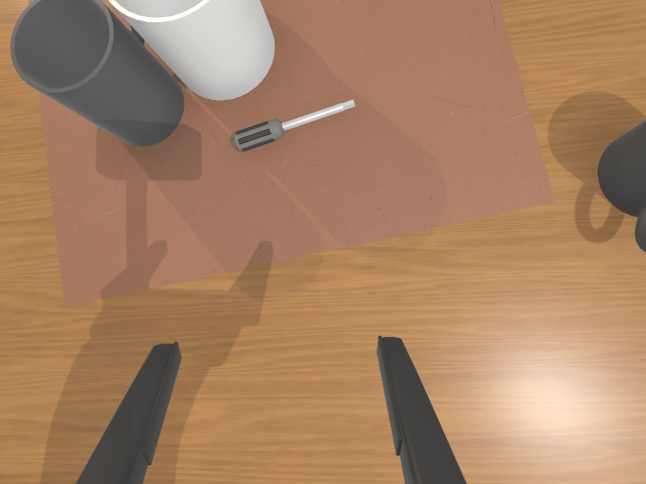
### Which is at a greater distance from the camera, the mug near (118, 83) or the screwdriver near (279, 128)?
The screwdriver.

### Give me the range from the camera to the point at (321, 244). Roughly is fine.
Approximately 35 centimetres.

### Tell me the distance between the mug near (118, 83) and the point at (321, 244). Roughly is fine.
approx 19 centimetres

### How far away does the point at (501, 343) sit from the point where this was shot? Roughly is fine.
33 centimetres.

